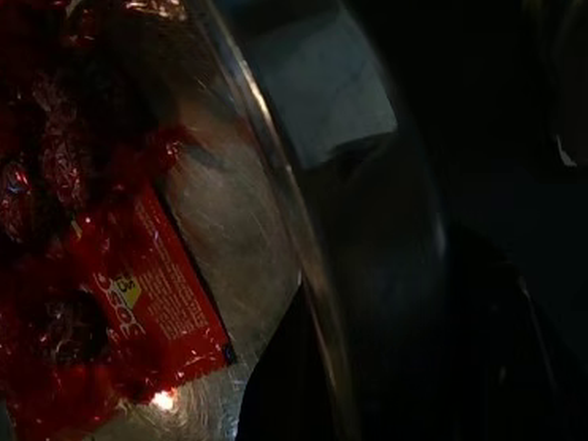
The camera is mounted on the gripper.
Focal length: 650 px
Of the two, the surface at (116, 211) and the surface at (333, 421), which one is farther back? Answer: surface at (116, 211)
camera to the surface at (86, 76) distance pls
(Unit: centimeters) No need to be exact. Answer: 15
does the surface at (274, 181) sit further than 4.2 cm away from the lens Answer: Yes.
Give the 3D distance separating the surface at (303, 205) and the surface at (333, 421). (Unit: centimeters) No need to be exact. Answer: 2
